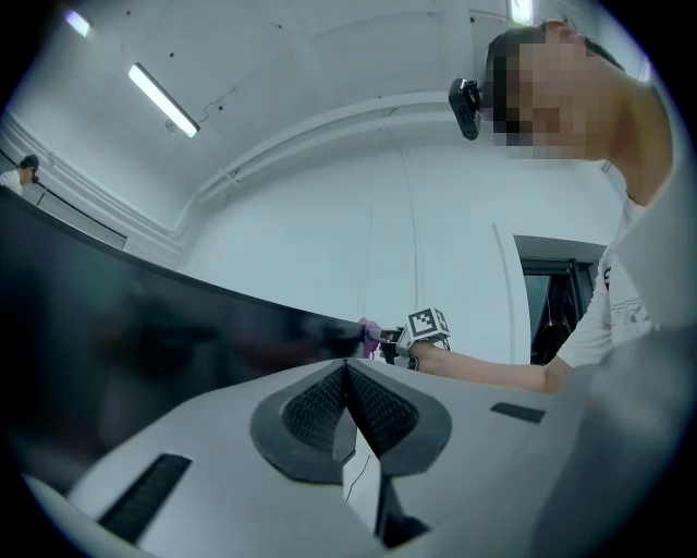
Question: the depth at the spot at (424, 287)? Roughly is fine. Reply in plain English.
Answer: Roughly 0.9 m from the viewpoint.

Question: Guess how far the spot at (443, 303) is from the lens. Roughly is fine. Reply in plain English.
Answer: I'd estimate 0.8 m.

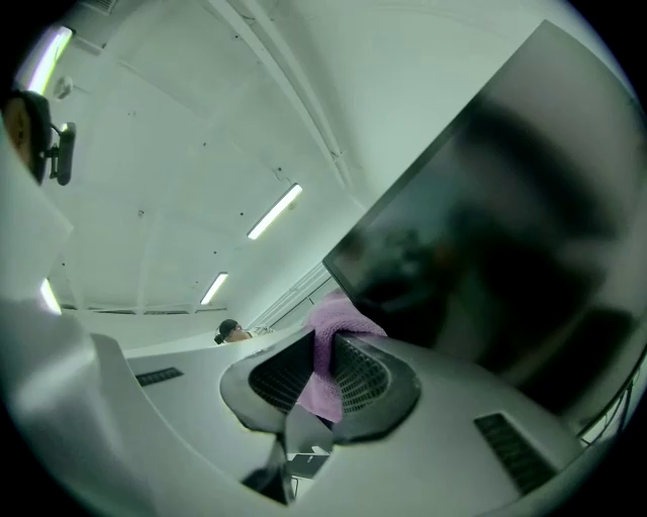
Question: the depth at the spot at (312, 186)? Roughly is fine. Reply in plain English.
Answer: Roughly 3.1 m from the viewpoint.

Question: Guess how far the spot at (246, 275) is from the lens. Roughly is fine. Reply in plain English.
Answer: I'd estimate 4.2 m.

